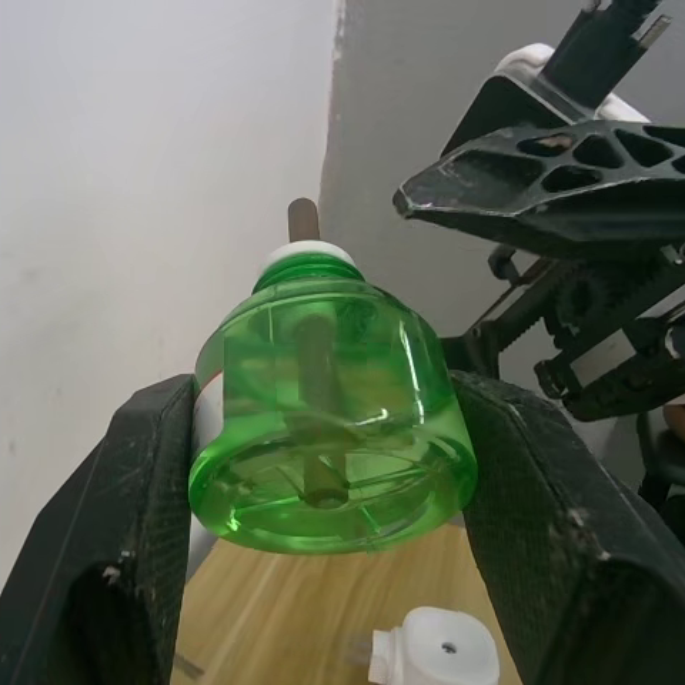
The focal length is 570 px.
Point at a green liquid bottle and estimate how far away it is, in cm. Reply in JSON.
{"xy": [326, 428], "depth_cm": 7.2}
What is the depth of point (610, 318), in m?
0.128
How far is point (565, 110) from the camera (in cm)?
13.7
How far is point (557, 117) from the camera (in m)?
0.137
